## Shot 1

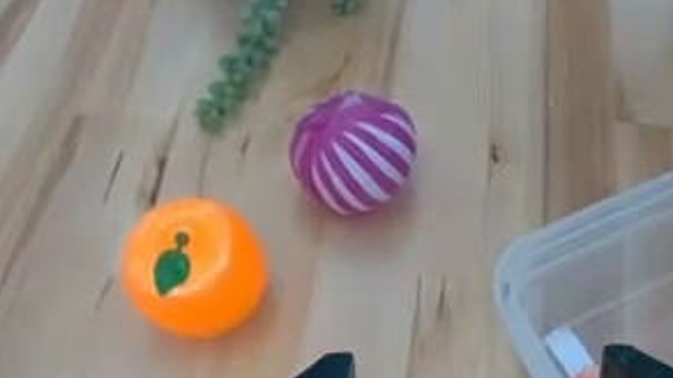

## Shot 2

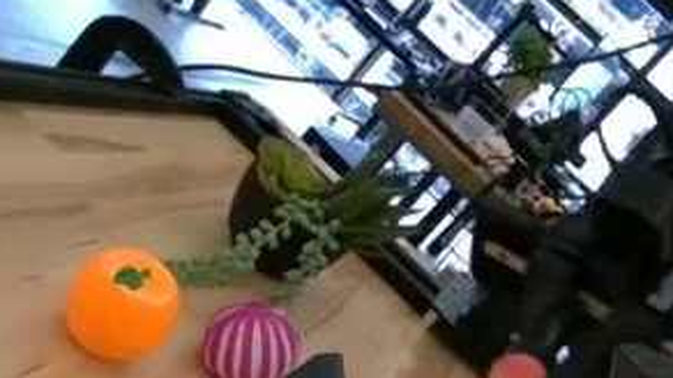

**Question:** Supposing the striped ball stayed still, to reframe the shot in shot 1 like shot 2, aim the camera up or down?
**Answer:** up

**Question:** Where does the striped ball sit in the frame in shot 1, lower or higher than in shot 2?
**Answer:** higher

